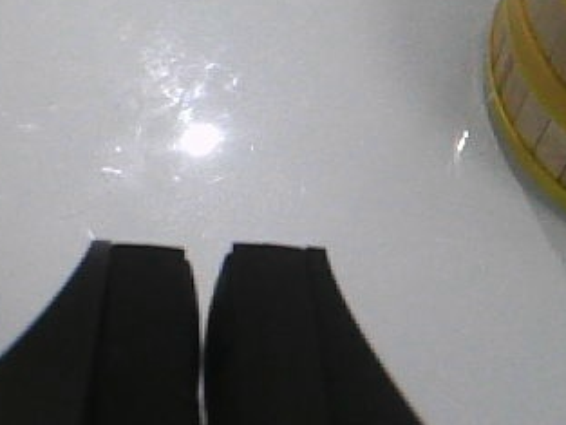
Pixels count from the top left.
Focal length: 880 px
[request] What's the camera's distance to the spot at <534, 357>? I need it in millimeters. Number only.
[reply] 427
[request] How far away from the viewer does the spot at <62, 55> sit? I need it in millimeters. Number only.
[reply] 495
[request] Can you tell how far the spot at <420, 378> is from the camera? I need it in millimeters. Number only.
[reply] 421
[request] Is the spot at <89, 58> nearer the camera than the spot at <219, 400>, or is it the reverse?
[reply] spot at <219, 400>
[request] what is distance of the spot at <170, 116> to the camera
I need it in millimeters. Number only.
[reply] 478
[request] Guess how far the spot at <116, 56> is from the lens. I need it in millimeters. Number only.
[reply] 495
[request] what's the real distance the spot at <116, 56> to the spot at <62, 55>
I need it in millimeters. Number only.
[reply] 32
